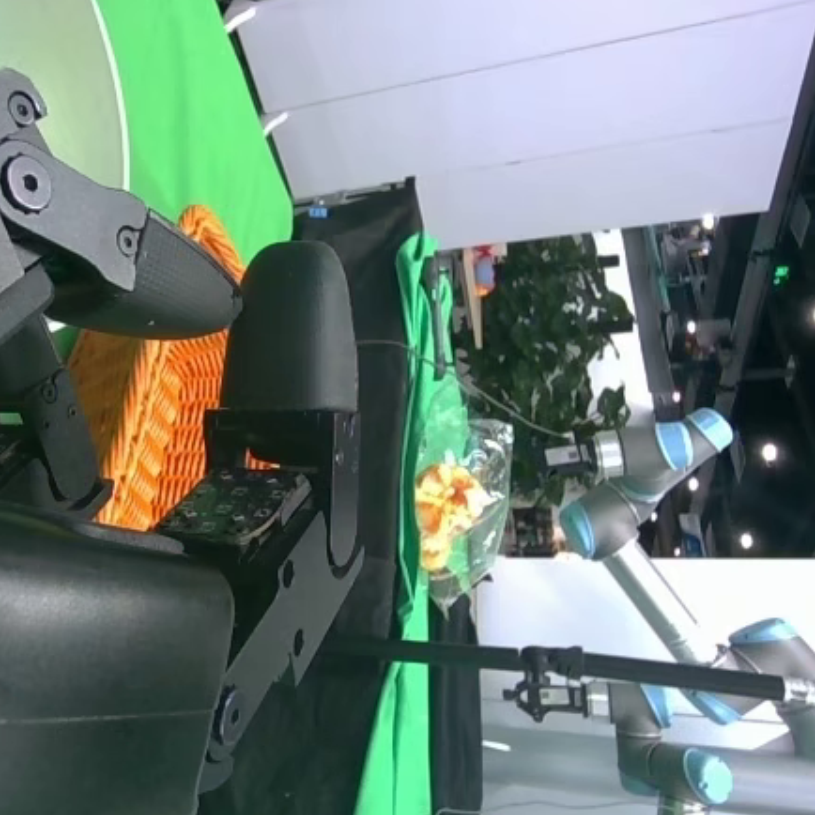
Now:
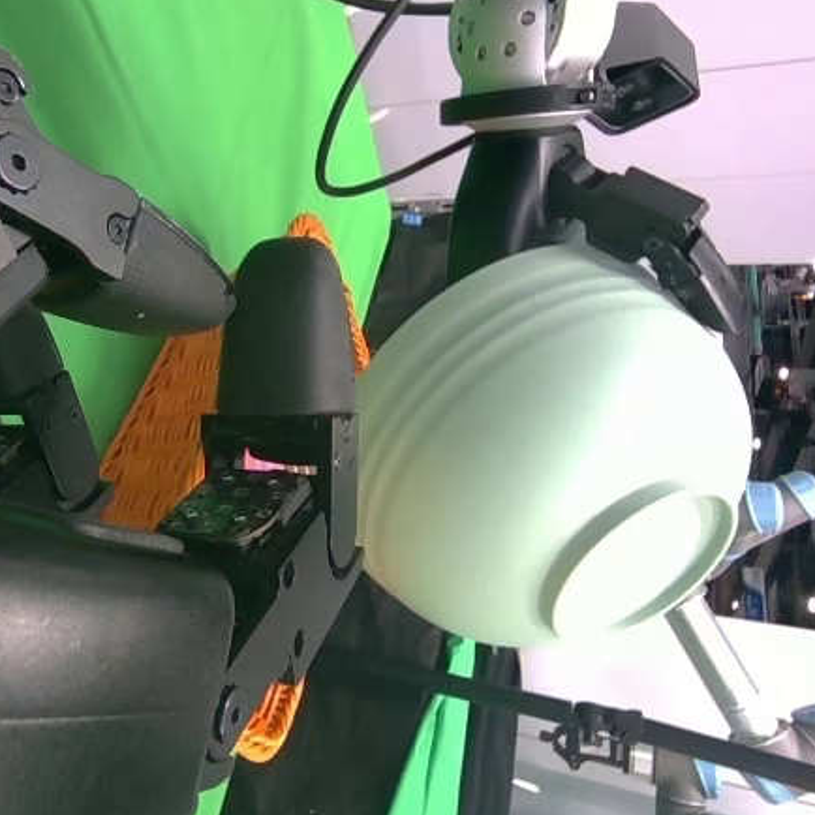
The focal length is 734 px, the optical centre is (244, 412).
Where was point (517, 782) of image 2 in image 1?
[487, 743]
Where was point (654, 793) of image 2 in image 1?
[614, 732]
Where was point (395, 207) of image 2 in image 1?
[297, 204]
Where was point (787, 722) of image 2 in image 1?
[726, 646]
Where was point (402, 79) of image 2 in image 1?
[298, 82]
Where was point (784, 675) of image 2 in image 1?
[719, 603]
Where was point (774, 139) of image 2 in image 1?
[647, 107]
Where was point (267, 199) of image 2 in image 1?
[164, 199]
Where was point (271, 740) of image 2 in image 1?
hidden
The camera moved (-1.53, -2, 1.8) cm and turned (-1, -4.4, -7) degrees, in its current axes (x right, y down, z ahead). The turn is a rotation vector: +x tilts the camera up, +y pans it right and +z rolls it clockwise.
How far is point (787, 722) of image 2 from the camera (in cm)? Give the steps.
In image 1: (726, 646)
Lens distortion: too large to triangulate
Estimated depth ≈ 142.7 cm
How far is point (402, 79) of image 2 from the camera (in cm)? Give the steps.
In image 1: (298, 82)
Lens distortion: small
Without the rotation = (298, 82) rotated by (1, 4.4, 7) degrees = (397, 76)
Disparity in x = 397 − 402 = -5 px, too small to triangulate
Estimated depth ≈ 245.0 cm
